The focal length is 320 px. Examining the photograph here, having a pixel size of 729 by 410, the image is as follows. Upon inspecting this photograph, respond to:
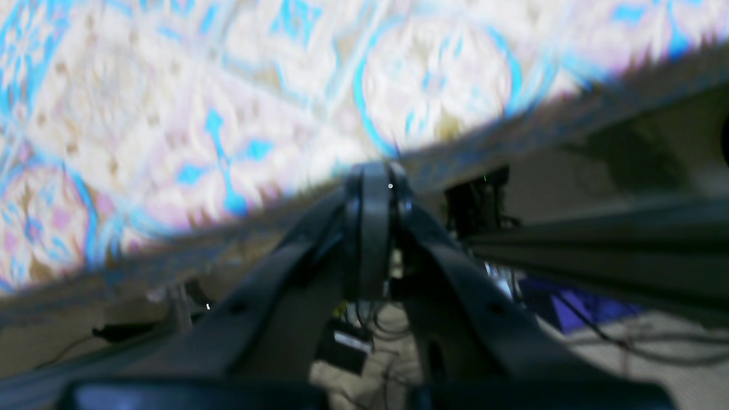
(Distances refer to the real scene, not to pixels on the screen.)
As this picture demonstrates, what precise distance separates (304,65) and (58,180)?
0.169 m

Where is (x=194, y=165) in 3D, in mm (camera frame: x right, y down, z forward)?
(-97, -23, 188)

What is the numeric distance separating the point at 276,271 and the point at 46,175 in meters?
0.225

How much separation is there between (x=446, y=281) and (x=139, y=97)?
0.216 m

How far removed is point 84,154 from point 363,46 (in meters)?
0.181

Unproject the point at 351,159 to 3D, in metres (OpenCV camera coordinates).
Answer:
(-0.007, -0.025, 0.174)

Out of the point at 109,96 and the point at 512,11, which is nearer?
the point at 512,11

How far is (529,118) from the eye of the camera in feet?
0.564

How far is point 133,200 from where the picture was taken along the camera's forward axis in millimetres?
193

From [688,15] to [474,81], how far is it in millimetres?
112

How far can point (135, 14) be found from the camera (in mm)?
206

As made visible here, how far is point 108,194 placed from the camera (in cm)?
19.6

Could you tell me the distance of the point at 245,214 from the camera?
185mm

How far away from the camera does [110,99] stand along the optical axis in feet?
0.664

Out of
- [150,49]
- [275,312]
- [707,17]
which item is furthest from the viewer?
[150,49]

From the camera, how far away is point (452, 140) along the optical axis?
0.563 ft

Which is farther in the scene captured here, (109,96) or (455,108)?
(109,96)

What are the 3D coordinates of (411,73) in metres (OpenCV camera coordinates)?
(0.026, -0.071, 0.175)

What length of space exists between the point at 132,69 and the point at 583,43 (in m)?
0.259

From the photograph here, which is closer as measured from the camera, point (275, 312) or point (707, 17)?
point (275, 312)

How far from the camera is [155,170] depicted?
192mm

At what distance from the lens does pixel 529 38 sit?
0.167 meters

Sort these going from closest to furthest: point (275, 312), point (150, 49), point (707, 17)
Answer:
1. point (275, 312)
2. point (707, 17)
3. point (150, 49)
